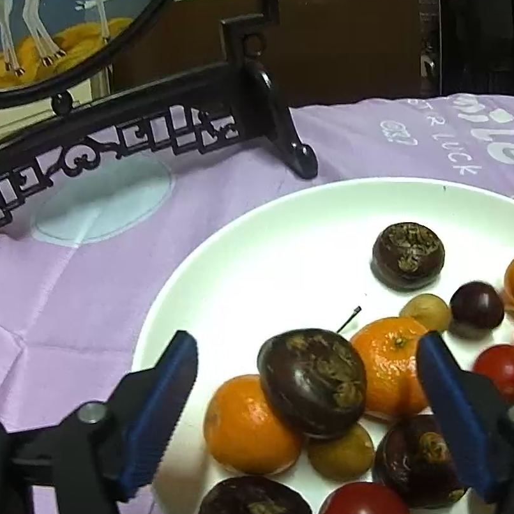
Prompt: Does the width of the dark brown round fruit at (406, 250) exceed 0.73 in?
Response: Yes

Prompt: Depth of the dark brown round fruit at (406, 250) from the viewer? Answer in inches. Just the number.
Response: 8.3

